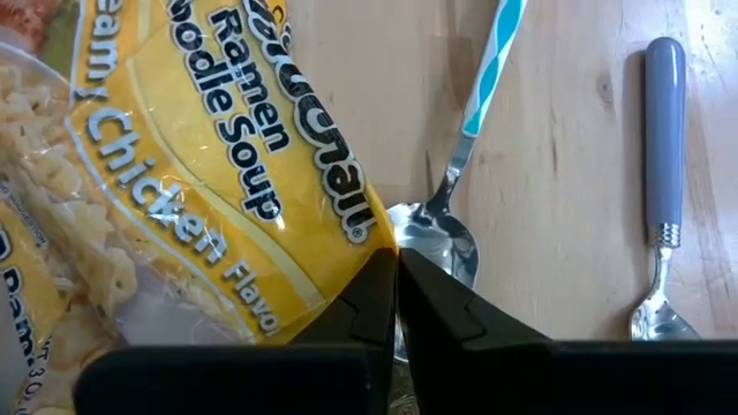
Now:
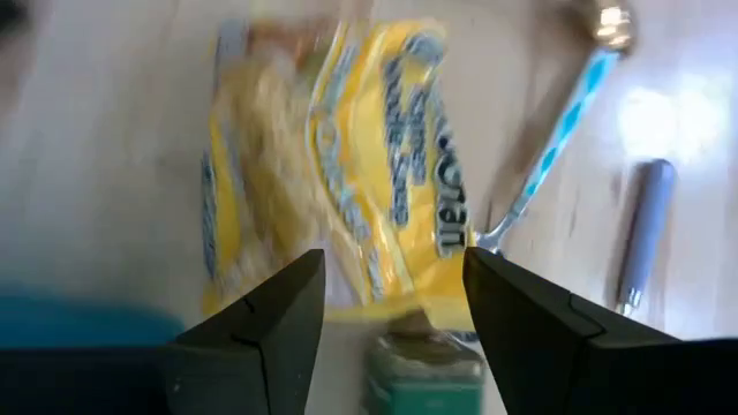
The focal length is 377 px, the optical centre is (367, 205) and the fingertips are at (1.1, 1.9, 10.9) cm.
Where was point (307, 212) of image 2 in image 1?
[105, 244]
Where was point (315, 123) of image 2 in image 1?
[83, 113]
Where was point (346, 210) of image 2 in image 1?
[175, 223]
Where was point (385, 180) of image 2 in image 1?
[223, 161]
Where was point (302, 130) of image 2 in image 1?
[65, 130]
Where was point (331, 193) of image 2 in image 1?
[135, 204]
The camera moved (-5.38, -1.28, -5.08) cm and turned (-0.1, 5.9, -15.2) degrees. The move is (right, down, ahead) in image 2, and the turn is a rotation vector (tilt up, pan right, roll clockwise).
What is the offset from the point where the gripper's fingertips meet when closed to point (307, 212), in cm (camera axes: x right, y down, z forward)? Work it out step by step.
Same point in image 1: (105, 244)
Lens distortion: small
Without the rotation = (105, 244) rotated by (0.1, -5.9, 15.2) degrees = (42, 165)
Disparity in x = 42 - 307 = -265 px
Pixels from centre = 42 - 367 = -325 px
Depth = (focal length * move right - pixels from centre * move ahead) / disparity = (377 * (-5.38) - (-325) * (-5.08)) / (-265) = (-2028.26 - 1651) / (-265) = -3679.26 / (-265) = 13.9 cm
Right of the camera = (x - centre x) * depth / focal length = (307 - 367) * 13.9 / 377 = -2.2 cm
Down from the camera = (y - centre y) * depth / focal length = (212 - 205) * 13.9 / 377 = 0.3 cm
From the fingertips = (right, down, depth) - fingertips = (-2.2, 0.3, 13.9) - (1.1, 1.9, 10.9) = (-3.3, -1.6, 3.0) cm
Between the fingers? no
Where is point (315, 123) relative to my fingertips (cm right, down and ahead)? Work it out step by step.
Same point in image 1: (83, 113)
Lens distortion: small
Without the rotation = (83, 113) rotated by (0.1, -5.9, 15.2) degrees = (56, 22)
Disparity in x = 56 - 315 = -259 px
Pixels from centre = 56 - 367 = -311 px
Depth = (focal length * move right - pixels from centre * move ahead) / disparity = (377 * (-5.38) - (-311) * (-5.08)) / (-259) = (-2028.26 - 1579.88) / (-259) = -3608.14 / (-259) = 13.9 cm
Right of the camera = (x - centre x) * depth / focal length = (315 - 367) * 13.9 / 377 = -1.9 cm
Down from the camera = (y - centre y) * depth / focal length = (123 - 205) * 13.9 / 377 = -3.0 cm
From the fingertips = (right, down, depth) - fingertips = (-1.9, -3.0, 13.9) - (1.1, 1.9, 10.9) = (-3.0, -4.9, 3.0) cm
Between the fingers? no
